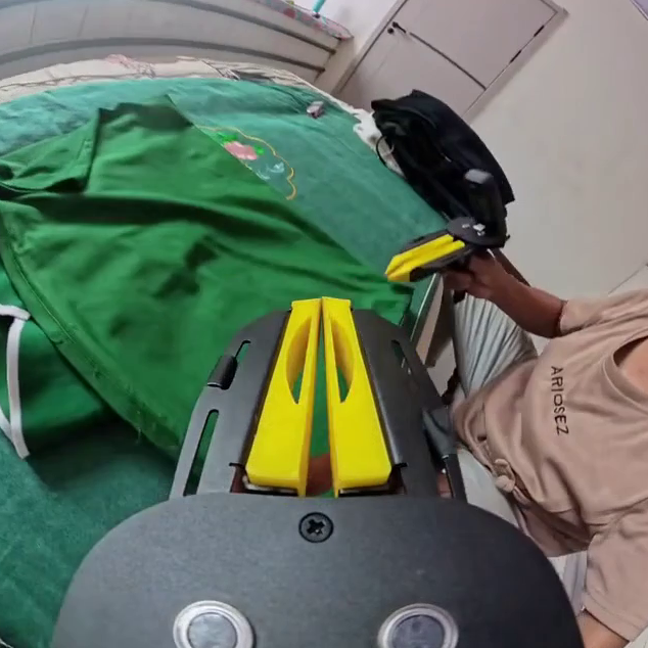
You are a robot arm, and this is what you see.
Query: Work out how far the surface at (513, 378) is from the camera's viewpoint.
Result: 51.3 centimeters
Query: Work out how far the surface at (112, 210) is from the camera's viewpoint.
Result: 24.7 centimeters
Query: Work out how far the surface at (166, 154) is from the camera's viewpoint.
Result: 34.5 centimeters
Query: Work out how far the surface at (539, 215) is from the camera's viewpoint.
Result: 200.1 centimeters
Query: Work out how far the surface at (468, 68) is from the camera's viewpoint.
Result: 157.2 centimeters
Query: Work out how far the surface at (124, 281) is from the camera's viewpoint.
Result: 22.1 centimeters
